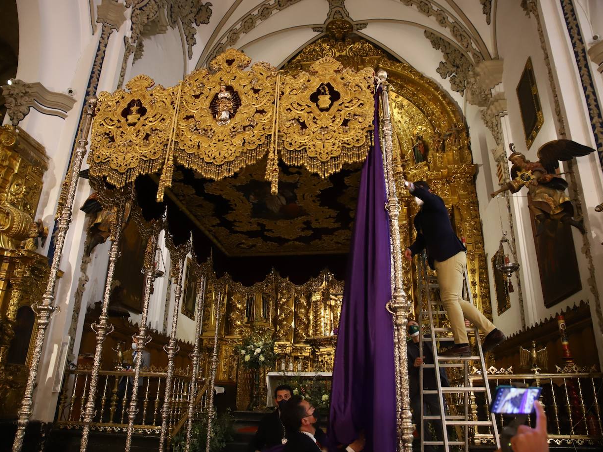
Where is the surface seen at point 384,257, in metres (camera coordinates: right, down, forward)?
(0.67, 0.26, 3.63)

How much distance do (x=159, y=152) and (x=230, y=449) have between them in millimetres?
3884

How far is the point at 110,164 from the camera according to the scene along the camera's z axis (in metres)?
4.54

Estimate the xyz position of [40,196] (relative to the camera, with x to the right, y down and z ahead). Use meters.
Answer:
(-3.53, -0.40, 6.12)

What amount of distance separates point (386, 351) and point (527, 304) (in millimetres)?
5496

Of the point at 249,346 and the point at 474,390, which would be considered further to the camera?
the point at 249,346

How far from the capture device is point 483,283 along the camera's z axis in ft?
31.5

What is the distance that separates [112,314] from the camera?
26.1 feet

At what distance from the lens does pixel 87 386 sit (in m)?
6.37

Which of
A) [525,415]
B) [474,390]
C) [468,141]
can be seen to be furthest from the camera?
[468,141]

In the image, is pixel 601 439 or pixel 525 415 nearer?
pixel 525 415

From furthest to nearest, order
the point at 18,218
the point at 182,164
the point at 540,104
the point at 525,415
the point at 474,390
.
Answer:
the point at 540,104
the point at 18,218
the point at 182,164
the point at 474,390
the point at 525,415

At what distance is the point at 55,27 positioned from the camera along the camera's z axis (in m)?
7.02

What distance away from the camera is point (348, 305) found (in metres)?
3.69

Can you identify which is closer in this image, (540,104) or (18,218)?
(18,218)

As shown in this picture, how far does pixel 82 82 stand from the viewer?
6856 millimetres

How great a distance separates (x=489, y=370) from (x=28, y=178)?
6498mm

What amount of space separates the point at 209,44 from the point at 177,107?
7.10 m

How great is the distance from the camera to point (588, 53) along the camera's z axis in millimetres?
5774

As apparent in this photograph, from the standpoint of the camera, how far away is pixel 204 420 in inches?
235

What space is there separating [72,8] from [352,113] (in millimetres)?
5543

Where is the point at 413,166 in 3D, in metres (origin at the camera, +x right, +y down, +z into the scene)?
(2.78, -1.49, 11.18)

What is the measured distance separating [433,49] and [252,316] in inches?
315
